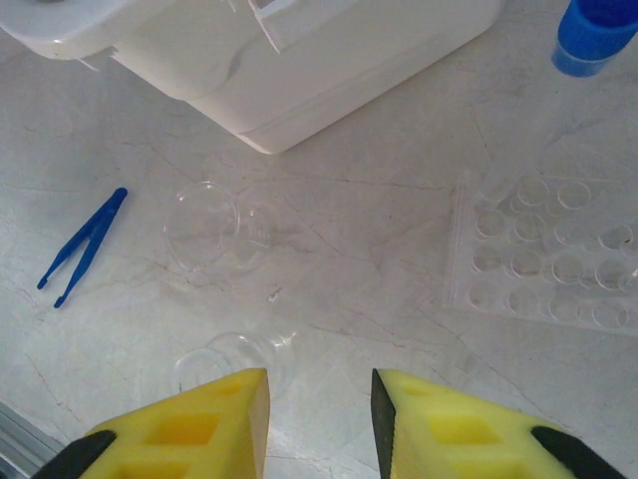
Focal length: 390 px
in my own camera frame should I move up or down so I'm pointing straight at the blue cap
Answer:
up
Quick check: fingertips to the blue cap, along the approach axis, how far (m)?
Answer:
0.027
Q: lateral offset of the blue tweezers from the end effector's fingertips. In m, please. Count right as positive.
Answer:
-0.177
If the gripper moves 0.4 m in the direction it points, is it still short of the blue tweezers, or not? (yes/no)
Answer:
no
